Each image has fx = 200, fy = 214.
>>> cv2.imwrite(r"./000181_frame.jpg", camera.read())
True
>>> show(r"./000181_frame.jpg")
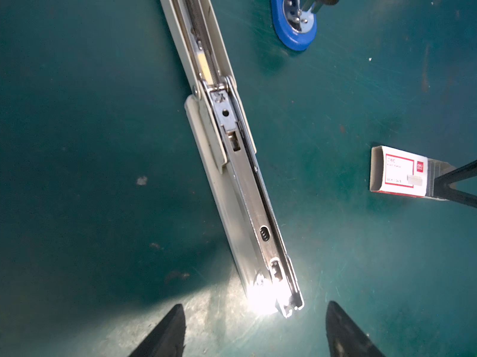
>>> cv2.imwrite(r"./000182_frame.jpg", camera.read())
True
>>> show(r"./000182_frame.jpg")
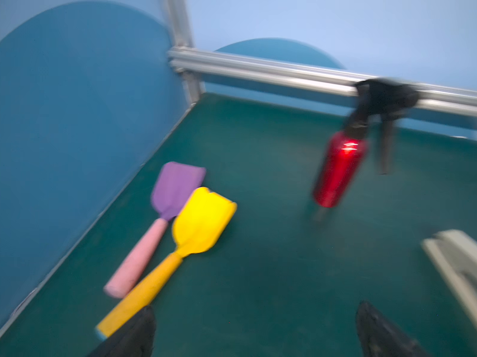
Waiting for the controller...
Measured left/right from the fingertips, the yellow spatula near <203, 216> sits 6.9 centimetres to the left.
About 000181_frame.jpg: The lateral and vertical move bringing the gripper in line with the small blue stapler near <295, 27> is 3.4 centimetres to the right and 12.6 centimetres up.
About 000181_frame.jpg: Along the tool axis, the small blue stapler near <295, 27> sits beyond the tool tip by 13.0 centimetres.
